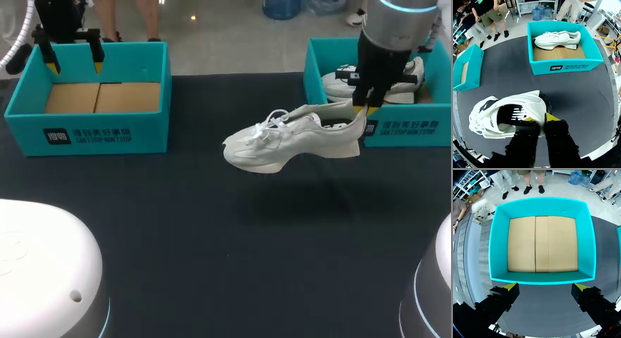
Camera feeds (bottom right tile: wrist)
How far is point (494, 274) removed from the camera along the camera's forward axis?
240mm

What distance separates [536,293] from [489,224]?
0.508 m

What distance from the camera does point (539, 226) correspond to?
0.347 m

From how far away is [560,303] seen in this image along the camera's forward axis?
12.82 inches

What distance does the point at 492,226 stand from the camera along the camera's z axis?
0.231 meters

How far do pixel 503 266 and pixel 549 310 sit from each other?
0.347 m

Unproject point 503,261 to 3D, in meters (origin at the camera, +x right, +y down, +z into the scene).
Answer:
(-0.157, 0.034, 0.324)

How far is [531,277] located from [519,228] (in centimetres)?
24.7

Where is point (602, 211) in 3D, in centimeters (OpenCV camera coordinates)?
(46.5, -32.1, 30.7)

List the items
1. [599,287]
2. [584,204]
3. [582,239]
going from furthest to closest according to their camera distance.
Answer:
[599,287] → [582,239] → [584,204]

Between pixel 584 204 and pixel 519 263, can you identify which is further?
pixel 519 263

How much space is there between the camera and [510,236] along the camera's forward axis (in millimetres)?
361

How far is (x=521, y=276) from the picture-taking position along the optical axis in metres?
0.273

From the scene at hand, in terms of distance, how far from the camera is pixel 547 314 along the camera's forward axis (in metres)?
0.332

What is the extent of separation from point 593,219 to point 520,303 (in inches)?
26.37

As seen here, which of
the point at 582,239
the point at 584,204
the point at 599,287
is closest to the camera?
the point at 584,204

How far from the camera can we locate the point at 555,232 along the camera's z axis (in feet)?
1.105

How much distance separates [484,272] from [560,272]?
46.4 centimetres

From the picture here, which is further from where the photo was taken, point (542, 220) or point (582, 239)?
point (542, 220)

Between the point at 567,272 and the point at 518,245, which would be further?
the point at 518,245

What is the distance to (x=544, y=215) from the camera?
0.337m

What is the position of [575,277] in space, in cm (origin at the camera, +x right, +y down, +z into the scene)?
(12.8, 8.2, 21.7)

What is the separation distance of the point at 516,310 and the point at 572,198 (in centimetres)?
80.8
